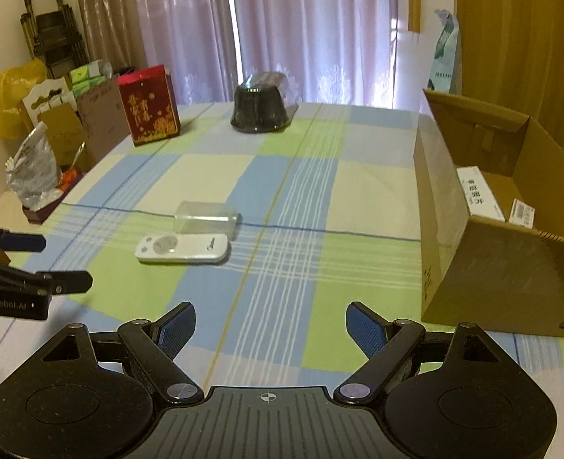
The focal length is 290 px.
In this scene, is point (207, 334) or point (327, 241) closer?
point (207, 334)

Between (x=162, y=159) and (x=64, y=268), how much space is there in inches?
11.04

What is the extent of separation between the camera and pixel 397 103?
1.307m

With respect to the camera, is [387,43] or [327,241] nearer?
[327,241]

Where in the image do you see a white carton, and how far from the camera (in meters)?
(479, 192), 0.267 meters

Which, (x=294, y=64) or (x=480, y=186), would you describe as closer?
(x=480, y=186)

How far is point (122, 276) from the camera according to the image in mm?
314

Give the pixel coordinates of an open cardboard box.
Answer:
(478,214)

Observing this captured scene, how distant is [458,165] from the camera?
44.8 centimetres

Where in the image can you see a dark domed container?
[259, 106]

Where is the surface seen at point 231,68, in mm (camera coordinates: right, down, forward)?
(-262, -866, 1397)

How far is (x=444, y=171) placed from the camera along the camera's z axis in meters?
0.241

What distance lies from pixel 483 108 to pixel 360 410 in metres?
0.498

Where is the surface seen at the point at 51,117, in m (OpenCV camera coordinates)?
(-0.963, -0.483, 0.895)

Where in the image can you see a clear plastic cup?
(206, 218)

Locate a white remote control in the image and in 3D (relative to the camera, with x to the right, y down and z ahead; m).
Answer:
[181,248], at (-0.115, 0.022, 0.325)

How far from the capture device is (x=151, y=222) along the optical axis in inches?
15.17

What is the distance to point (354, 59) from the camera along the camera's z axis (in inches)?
49.75

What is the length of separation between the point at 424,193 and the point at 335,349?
0.225 metres

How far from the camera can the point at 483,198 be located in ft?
0.845

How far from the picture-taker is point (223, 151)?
20.43 inches

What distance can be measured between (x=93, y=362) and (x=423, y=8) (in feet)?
3.577

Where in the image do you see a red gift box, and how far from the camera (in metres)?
[149,109], 0.529 metres
